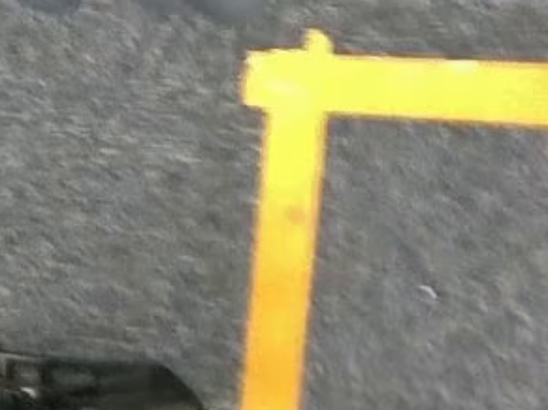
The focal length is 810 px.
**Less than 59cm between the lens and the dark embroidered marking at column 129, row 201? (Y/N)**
This photo doesn't show any dark embroidered marking.

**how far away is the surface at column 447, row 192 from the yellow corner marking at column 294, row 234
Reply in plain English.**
About 6.6cm.

